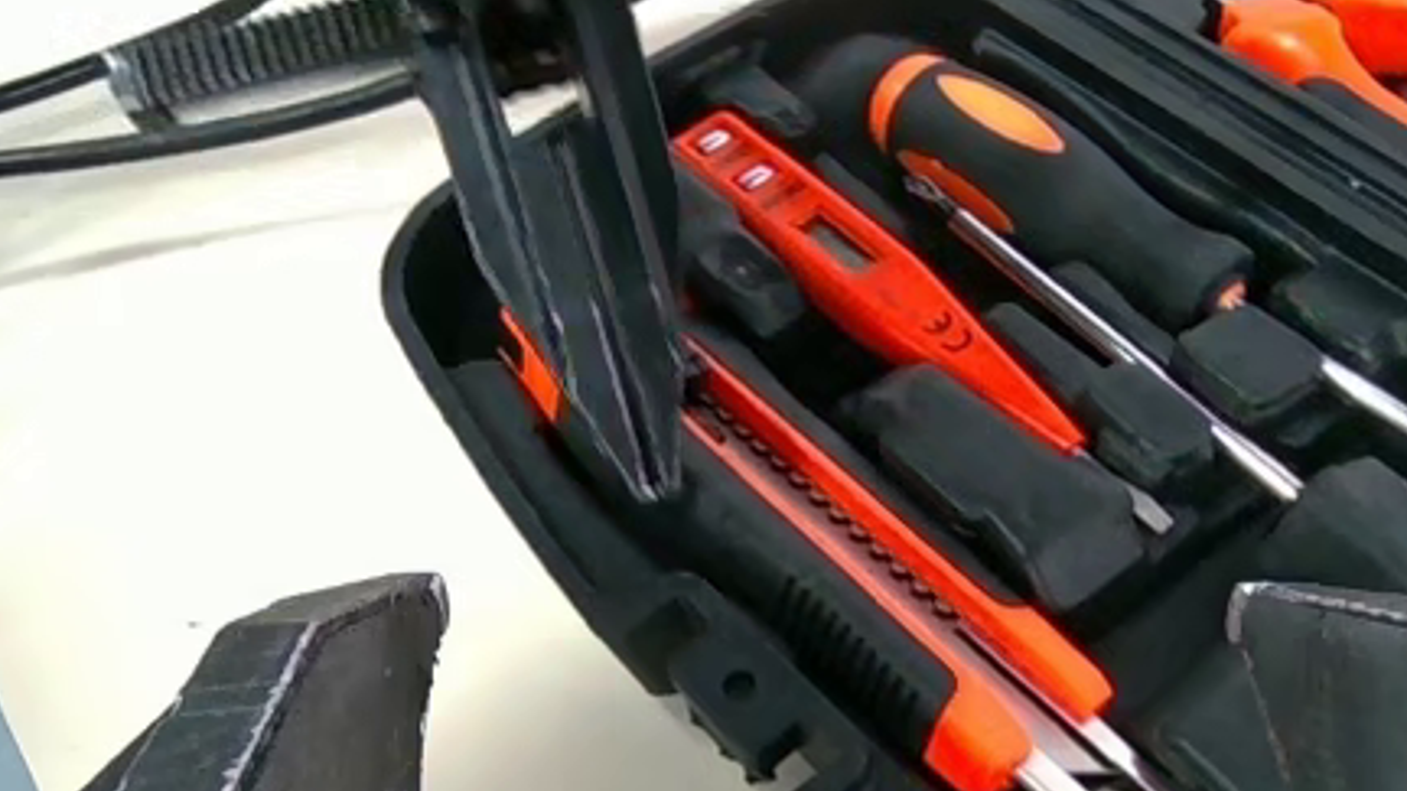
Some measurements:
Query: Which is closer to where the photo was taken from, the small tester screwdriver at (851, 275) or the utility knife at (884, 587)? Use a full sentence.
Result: Of the small tester screwdriver at (851, 275) and the utility knife at (884, 587), the camera is closer to the utility knife.
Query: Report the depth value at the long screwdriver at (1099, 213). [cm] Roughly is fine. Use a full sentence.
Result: The range from the camera to the long screwdriver at (1099, 213) is 23 cm.
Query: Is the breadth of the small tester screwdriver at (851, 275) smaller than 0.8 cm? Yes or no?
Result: no
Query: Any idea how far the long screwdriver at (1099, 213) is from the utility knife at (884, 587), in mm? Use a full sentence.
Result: The straight-line distance between the long screwdriver at (1099, 213) and the utility knife at (884, 587) is 86 mm.
